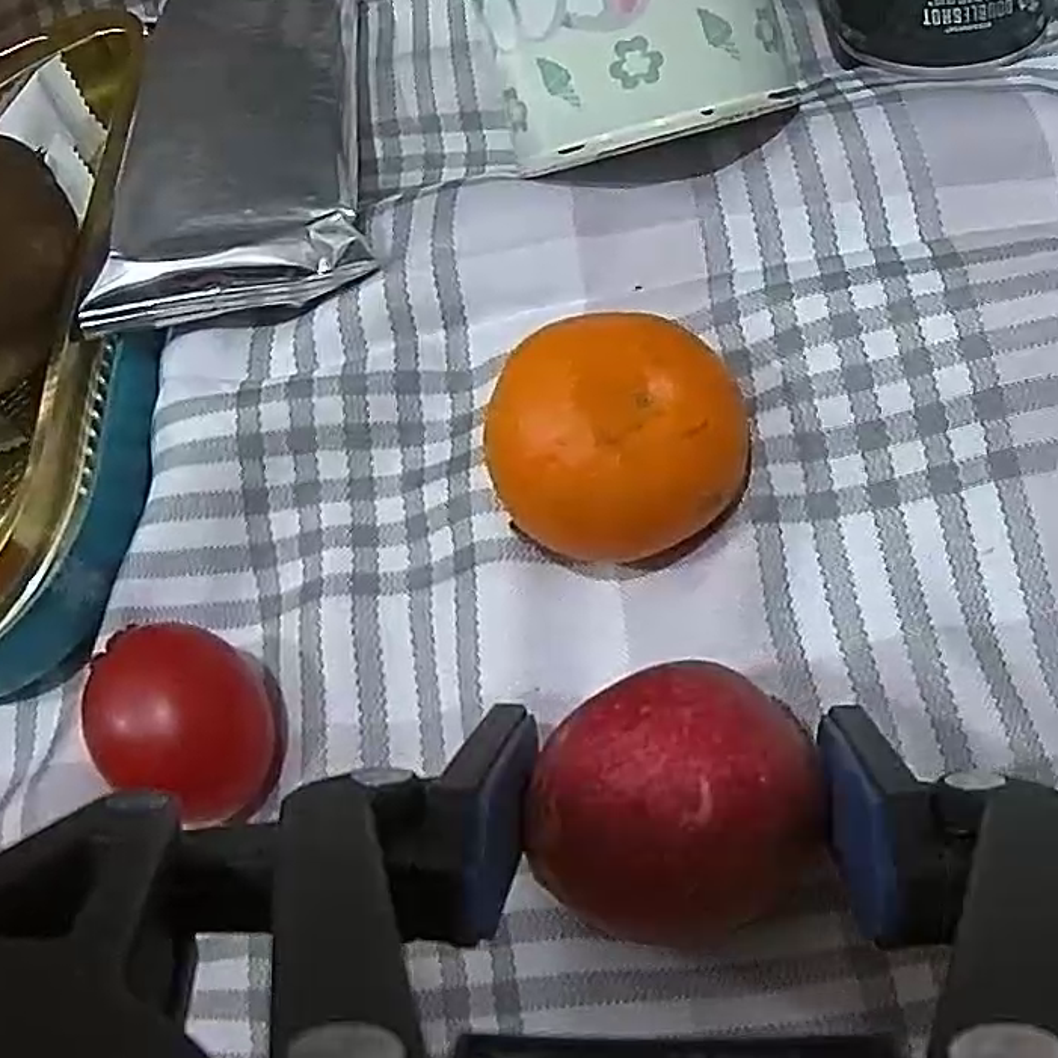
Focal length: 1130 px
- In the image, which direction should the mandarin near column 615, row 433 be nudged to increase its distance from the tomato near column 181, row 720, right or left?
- right
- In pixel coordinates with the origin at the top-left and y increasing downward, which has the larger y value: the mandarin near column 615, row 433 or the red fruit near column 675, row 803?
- the red fruit
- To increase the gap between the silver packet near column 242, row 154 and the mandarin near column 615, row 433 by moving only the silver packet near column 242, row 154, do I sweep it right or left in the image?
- left
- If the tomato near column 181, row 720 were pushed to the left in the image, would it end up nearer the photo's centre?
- no
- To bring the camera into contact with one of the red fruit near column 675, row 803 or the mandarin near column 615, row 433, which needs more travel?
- the mandarin
